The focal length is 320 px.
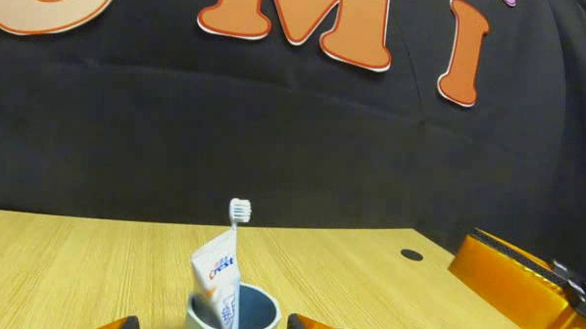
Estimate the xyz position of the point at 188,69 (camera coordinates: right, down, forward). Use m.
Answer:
(-0.165, -0.187, 0.485)

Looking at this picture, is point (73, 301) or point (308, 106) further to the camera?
point (308, 106)

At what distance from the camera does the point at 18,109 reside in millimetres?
385

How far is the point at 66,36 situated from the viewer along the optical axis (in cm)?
38.5

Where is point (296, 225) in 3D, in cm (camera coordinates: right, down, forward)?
(1.0, 15.1, 67.7)

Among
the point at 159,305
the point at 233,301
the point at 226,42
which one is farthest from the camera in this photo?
the point at 226,42

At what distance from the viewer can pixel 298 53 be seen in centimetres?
54.4

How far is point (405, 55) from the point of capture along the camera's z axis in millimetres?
630

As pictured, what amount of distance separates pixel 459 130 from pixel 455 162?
9.6 cm

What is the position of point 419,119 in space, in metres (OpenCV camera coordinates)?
(0.302, -0.122, 0.691)

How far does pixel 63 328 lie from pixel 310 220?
0.539 m

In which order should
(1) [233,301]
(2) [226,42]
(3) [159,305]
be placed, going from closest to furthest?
(1) [233,301] → (3) [159,305] → (2) [226,42]

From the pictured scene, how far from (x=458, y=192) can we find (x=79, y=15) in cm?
101.1

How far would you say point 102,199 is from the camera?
502mm

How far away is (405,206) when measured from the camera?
77.5cm

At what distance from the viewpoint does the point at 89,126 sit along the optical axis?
1.480 feet

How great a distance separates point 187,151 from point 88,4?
1.165 feet

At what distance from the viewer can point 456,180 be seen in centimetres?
81.3

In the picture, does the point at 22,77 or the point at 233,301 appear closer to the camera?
the point at 233,301

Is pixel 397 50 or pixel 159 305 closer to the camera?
pixel 159 305

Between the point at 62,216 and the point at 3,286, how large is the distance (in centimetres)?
24.9

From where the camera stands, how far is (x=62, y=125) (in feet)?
1.411

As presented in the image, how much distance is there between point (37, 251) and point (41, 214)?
0.433 ft
